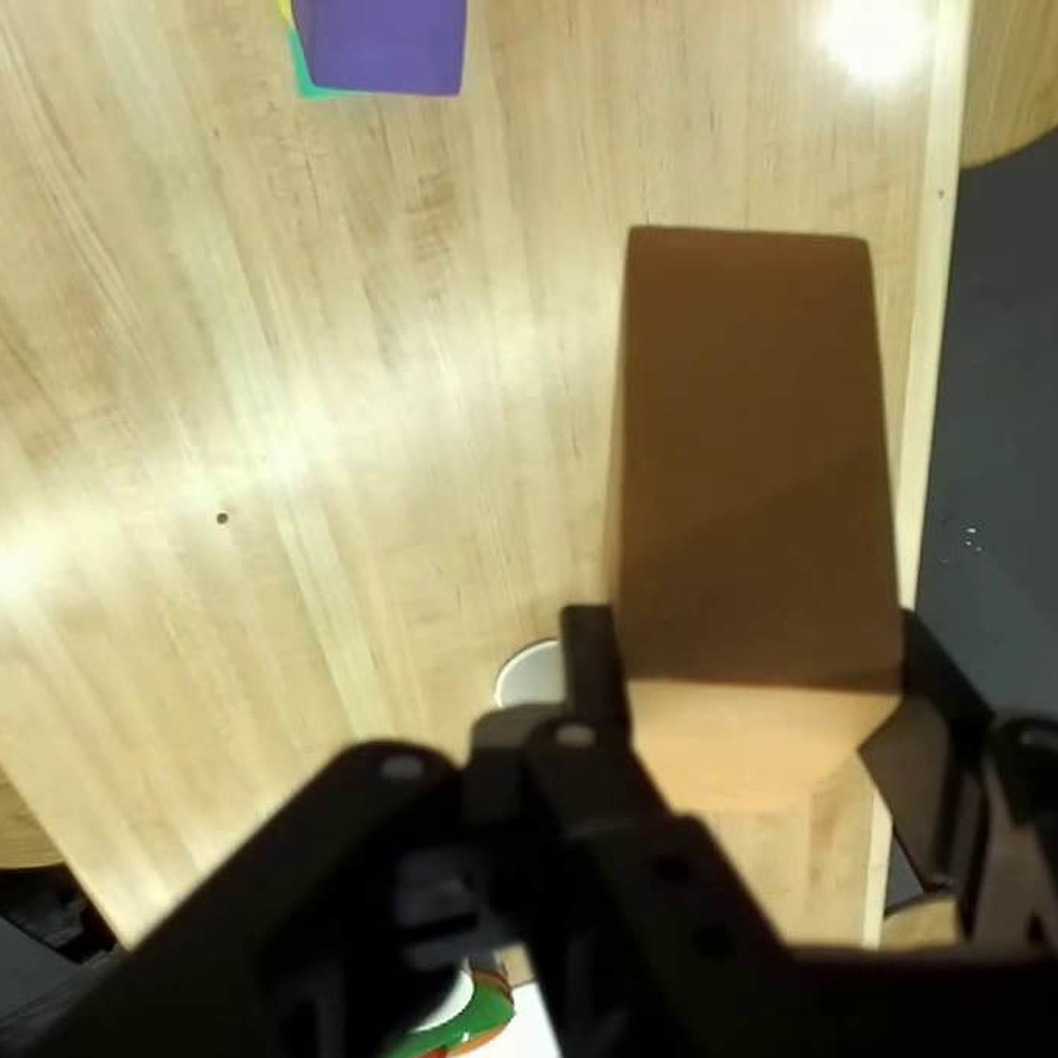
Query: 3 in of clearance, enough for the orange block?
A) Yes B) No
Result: A
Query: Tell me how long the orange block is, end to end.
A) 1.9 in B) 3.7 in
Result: B
